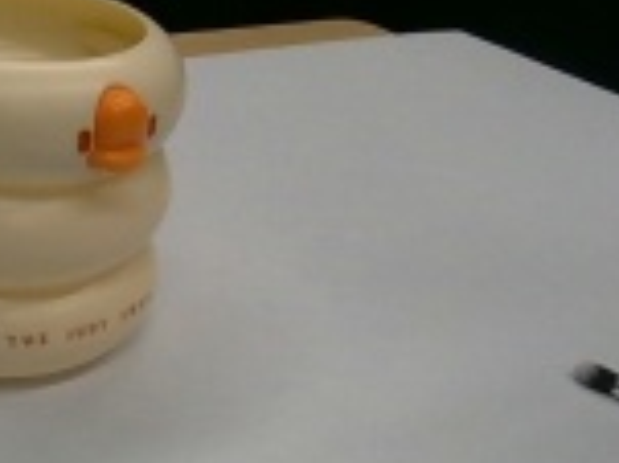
Q: Judging by depth only, is the spot at column 194, row 157 nearer to the viewer than the spot at column 305, row 366?
Options: Yes | No
A: No
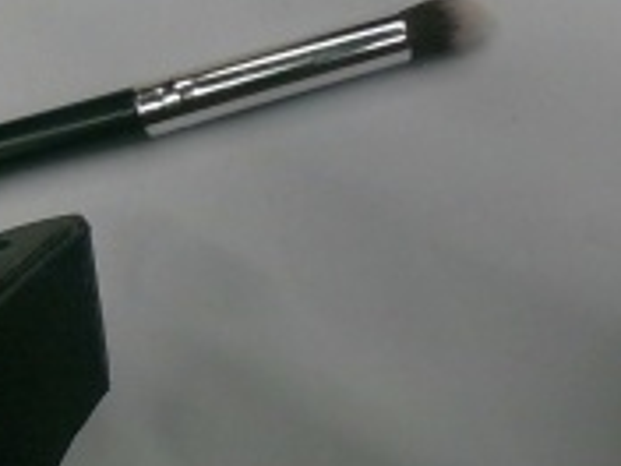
Q: Judging by depth only, is the spot at column 238, row 188 nearer to the viewer than the spot at column 86, row 227?
Options: No | Yes
A: No
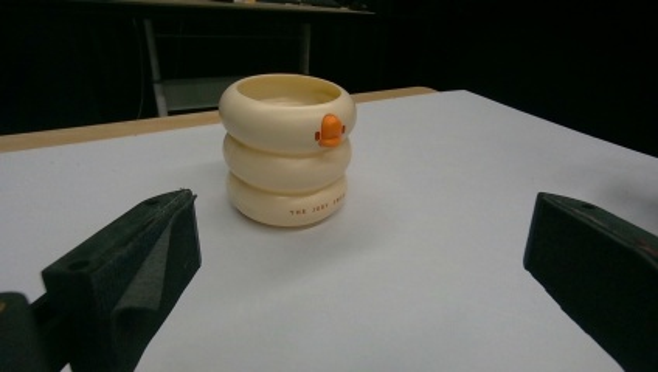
Q: Judging by depth only, is the spot at column 376, row 270 nearer to the viewer than the spot at column 537, row 132?
Options: Yes | No
A: Yes
